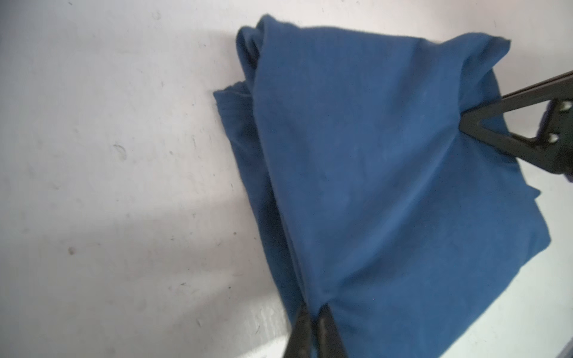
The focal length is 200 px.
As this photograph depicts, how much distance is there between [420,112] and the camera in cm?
13.6

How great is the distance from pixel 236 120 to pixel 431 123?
0.14 metres

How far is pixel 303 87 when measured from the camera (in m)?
0.10

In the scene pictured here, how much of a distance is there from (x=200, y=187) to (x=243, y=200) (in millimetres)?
26

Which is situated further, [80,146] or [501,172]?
[501,172]

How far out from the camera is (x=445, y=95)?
15.1cm

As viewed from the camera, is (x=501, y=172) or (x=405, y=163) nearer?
(x=405, y=163)

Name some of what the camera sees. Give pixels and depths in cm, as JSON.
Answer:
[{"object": "navy t-shirt", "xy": [387, 170], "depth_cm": 12.0}]

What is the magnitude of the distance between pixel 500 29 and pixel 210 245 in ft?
1.37

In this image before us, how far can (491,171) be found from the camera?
16.3cm

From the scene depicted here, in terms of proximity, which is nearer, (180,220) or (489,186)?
(180,220)

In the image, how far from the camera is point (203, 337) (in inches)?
4.39

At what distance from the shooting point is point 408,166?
0.13 metres

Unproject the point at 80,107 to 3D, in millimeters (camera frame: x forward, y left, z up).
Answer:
(104, 113, 39)

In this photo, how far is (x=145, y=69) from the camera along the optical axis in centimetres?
11.6

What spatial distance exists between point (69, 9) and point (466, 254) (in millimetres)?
272

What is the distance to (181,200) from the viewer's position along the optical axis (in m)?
0.11

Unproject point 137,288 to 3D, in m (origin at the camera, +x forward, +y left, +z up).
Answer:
(0.103, 0.084, -0.049)
